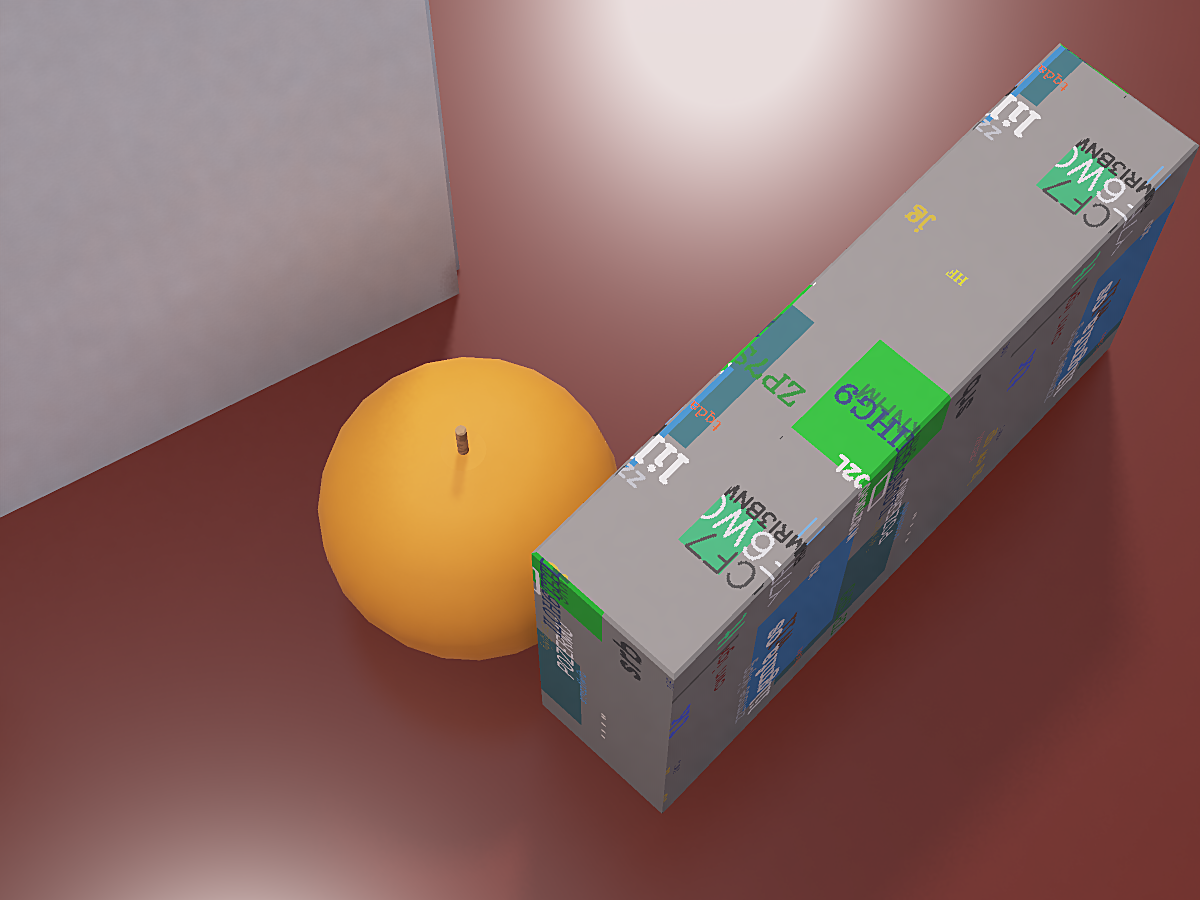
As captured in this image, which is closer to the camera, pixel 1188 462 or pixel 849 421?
pixel 849 421

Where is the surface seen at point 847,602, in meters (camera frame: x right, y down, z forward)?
(0.059, 0.036, 0.535)

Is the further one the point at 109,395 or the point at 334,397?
the point at 334,397

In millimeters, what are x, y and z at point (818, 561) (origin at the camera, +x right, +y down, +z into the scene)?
(46, 23, 476)

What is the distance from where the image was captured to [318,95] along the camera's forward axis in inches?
19.03

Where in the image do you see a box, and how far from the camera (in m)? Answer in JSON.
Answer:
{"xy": [850, 426], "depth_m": 0.466}

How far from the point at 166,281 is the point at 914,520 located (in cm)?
18.2

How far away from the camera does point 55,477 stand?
0.562 meters

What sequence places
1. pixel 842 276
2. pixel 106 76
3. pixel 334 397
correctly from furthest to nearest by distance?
pixel 334 397 > pixel 842 276 > pixel 106 76

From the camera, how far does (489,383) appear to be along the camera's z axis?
51.2 cm

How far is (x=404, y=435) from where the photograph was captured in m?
0.504

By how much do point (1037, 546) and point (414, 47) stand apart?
19.9 cm

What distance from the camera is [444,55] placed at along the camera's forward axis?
0.622 metres

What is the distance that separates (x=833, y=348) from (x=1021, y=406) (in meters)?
0.085

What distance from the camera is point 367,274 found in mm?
558

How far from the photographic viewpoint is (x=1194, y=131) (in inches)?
24.08

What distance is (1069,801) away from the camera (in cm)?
53.4

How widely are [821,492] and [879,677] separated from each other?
0.101m
